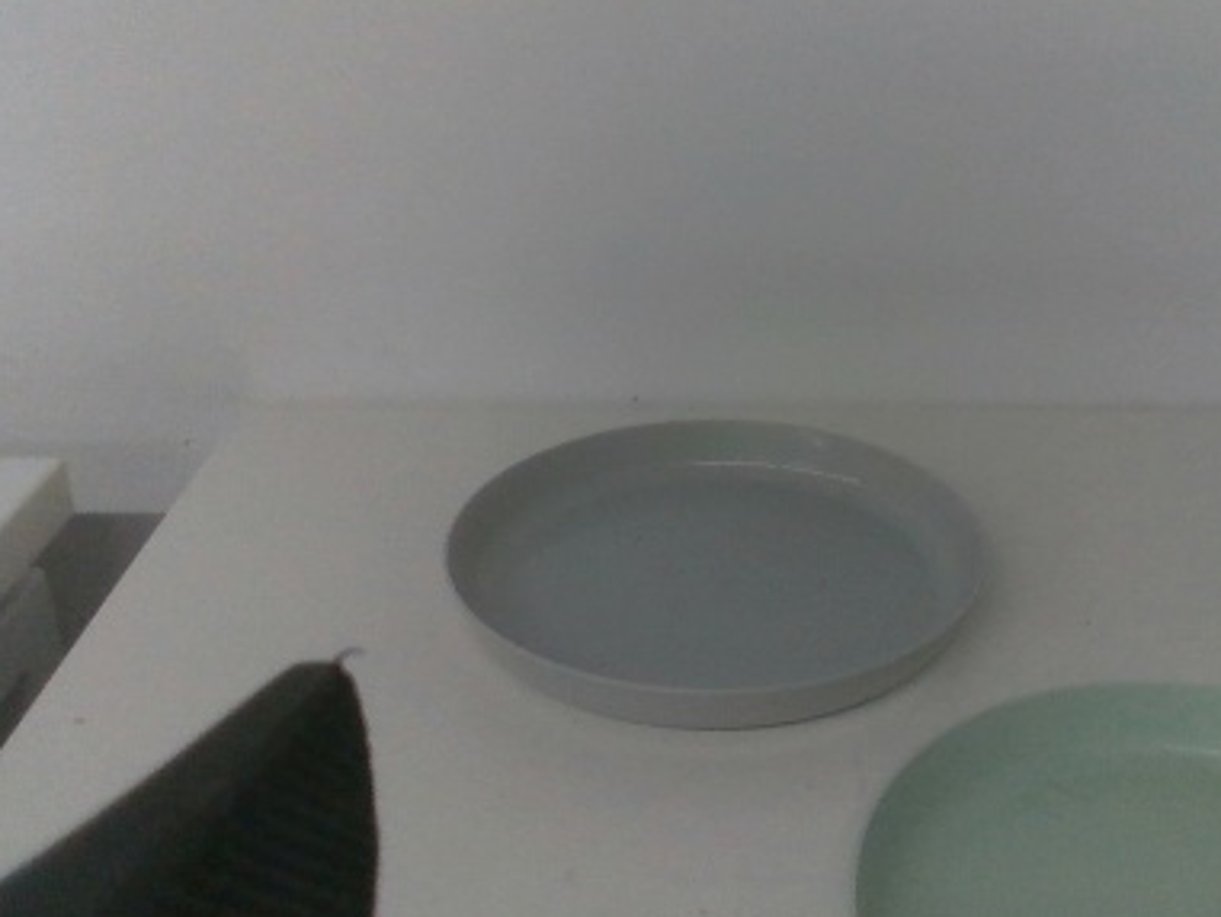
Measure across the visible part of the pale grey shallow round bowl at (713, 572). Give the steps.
Real size ≈ 18.8 cm
Opposite edges: (450, 573), (982, 573)
Size in the image = 982 - 450 = 532 px
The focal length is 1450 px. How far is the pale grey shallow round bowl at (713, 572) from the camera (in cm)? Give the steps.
Depth = focal length · real size / size in the image = 1450 · 18.8 / 532 = 51.2 cm
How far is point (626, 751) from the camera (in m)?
0.433
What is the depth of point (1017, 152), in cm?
62.6
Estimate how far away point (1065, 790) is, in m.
0.419
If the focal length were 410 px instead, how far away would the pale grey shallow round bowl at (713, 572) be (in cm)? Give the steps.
Depth = focal length · real size / size in the image = 410 · 18.8 / 532 = 14.5 cm
